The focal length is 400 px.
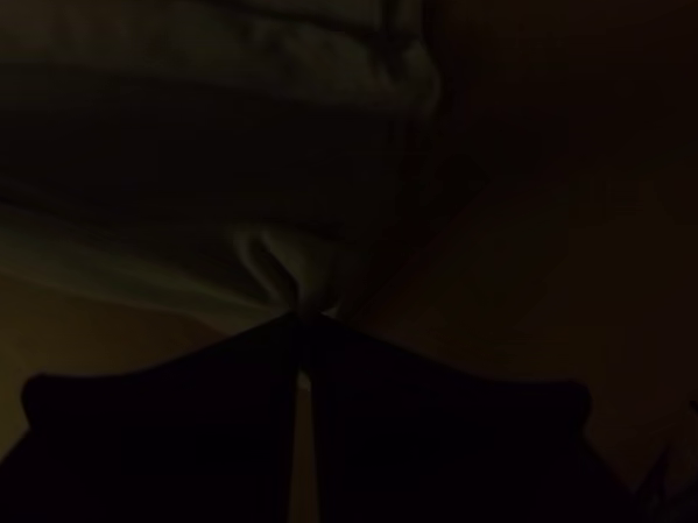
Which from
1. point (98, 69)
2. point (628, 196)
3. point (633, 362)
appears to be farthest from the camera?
point (633, 362)

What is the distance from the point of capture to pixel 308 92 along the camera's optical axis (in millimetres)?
139

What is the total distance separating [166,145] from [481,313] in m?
0.175

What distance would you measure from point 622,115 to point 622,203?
0.049 metres

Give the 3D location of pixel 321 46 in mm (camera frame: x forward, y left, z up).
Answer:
(158, 11, 94)

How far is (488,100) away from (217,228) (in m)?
0.139

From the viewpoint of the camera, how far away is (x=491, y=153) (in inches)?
7.18

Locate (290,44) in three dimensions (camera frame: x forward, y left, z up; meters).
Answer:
(0.153, 0.024, 0.093)

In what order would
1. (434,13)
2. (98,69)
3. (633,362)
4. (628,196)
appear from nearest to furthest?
(98,69)
(434,13)
(628,196)
(633,362)

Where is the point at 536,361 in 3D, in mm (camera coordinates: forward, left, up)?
(217, -113, -62)

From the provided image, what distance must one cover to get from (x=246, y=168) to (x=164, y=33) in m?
0.068

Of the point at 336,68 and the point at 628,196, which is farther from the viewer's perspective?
the point at 628,196

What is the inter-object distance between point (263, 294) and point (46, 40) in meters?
0.159

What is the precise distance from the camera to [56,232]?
15.4 centimetres

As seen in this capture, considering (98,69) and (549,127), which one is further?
(549,127)

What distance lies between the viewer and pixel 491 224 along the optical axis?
7.59 inches

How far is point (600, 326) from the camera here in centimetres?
21.2

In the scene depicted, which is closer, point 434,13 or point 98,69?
point 98,69

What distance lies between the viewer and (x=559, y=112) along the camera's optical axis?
177mm

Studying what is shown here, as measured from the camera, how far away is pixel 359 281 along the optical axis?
169 millimetres

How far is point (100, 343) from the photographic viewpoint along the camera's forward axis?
0.196 metres

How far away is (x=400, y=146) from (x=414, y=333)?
0.097 m

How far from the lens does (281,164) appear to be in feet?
0.493
